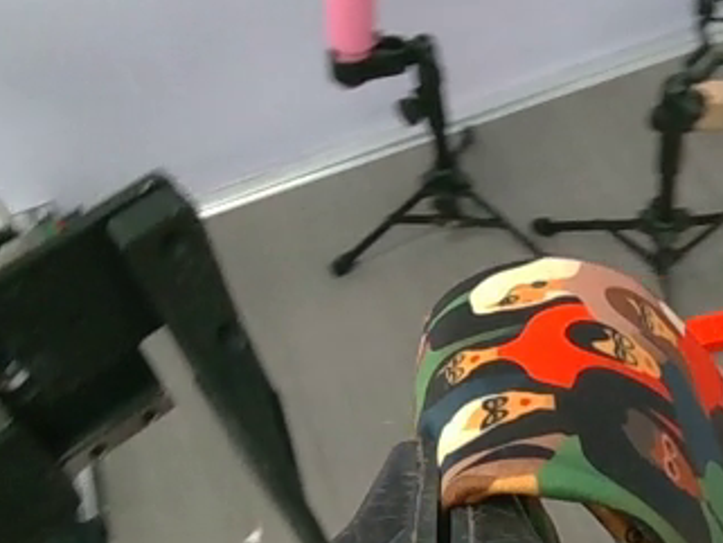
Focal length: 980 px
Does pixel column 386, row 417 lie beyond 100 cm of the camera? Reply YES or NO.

NO.

